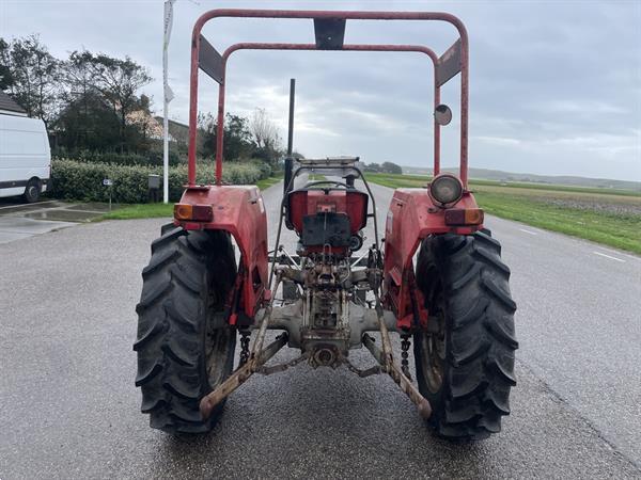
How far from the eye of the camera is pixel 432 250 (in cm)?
298

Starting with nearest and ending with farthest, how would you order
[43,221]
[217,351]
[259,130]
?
[217,351]
[43,221]
[259,130]

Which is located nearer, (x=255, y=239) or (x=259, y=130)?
(x=255, y=239)

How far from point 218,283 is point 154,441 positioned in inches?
38.7

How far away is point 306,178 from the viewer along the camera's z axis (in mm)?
4613

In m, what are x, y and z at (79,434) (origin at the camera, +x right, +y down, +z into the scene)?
(-1.41, 1.14, 2.83)

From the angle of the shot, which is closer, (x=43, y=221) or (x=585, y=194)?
(x=43, y=221)

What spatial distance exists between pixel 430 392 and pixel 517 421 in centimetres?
71

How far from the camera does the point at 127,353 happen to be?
4066 millimetres

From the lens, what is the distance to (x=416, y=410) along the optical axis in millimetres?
3172

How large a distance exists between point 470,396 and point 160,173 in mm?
17036

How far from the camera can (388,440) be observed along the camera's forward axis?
111 inches

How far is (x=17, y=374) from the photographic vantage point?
3615 mm

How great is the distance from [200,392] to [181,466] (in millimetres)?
395

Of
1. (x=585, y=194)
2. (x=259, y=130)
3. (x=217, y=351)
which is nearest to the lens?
(x=217, y=351)

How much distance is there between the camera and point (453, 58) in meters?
3.01

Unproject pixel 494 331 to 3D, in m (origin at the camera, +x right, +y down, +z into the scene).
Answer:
(0.90, 0.48, 2.51)

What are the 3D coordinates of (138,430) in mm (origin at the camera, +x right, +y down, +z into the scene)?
(-1092, 1143, 2891)

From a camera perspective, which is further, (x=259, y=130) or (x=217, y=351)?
(x=259, y=130)

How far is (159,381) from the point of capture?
8.17 ft

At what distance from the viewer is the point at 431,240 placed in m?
3.06

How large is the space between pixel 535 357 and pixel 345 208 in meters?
2.16

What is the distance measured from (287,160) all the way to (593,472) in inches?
139
